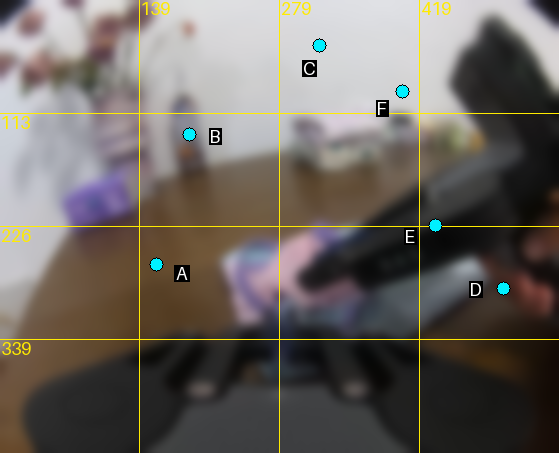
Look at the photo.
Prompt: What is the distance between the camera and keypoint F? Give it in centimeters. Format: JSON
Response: {"value_cm": 79.3}

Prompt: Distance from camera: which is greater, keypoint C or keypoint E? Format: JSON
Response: {"value": "keypoint C"}

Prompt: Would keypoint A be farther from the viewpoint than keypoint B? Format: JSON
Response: {"value": false}

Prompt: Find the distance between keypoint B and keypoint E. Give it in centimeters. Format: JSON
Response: {"value_cm": 58.0}

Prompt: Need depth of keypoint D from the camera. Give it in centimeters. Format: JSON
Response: {"value_cm": 10.9}

